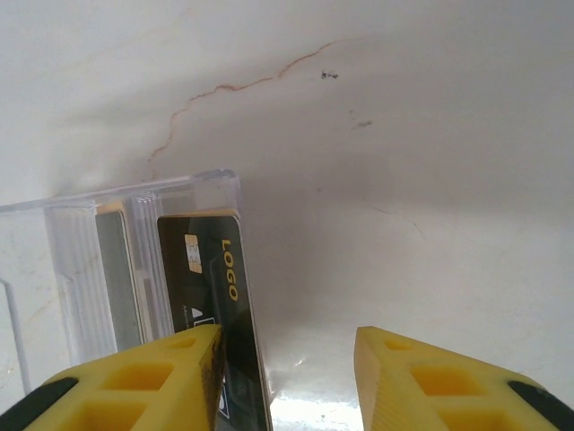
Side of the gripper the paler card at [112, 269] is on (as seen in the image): left
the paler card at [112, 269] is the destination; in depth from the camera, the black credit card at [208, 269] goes farther
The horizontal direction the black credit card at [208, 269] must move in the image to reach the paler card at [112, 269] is left.
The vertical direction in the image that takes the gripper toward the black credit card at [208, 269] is up.
